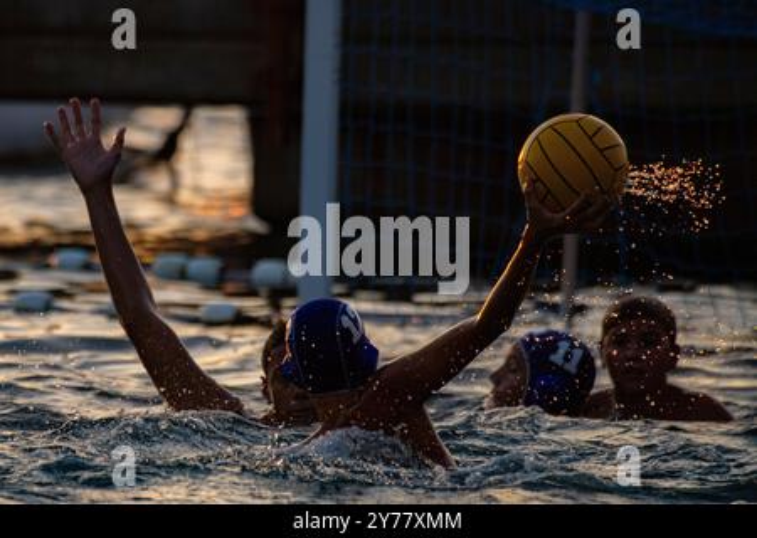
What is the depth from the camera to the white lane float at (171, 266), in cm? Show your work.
Edge pixels: (151, 266), (186, 266)
Actual size parallel to the image plane ≈ 21.6 cm
Size in the image = 186 - 151 = 35 px
Focal length ≈ 1800 px
Depth = focal length · actual size / size in the image = 1800 · 21.6 / 35 = 1110.9 cm
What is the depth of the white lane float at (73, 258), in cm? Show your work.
Edge pixels: (49, 259), (91, 259)
Actual size parallel to the image plane ≈ 26.1 cm
Size in the image = 91 - 49 = 42 px
Depth = focal length · actual size / size in the image = 1800 · 26.1 / 42 = 1118.6 cm
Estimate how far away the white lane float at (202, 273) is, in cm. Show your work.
Edge pixels: (185, 271), (222, 271)
Actual size parallel to the image plane ≈ 22.4 cm
Size in the image = 222 - 185 = 37 px
Depth = focal length · actual size / size in the image = 1800 · 22.4 / 37 = 1089.7 cm
